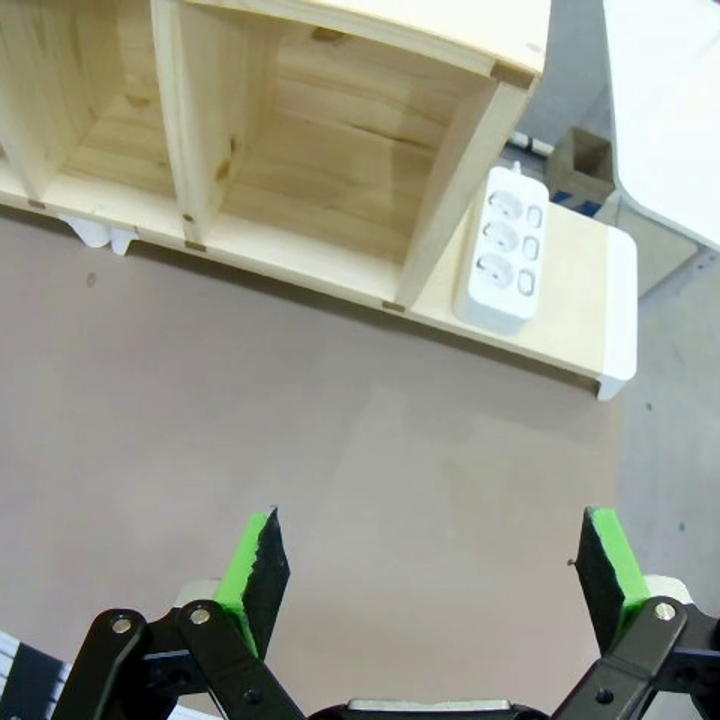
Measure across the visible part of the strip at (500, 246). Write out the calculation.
Actual size ≈ 6.7 cm
Edges: (474, 240), (540, 256)
Size in pixels = √((540 − 474)² + (256 − 240)²) = 68 px
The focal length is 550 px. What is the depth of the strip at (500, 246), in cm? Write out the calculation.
Distance from the camera = focal length × actual size / size in pixels = 550 × 6.7 / 68 = 54.2 cm
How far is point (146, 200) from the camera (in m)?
0.451
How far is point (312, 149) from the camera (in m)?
0.514
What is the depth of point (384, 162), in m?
0.529
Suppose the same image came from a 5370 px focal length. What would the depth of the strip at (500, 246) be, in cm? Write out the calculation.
Distance from the camera = focal length × actual size / size in pixels = 5370 × 6.7 / 68 = 529.1 cm
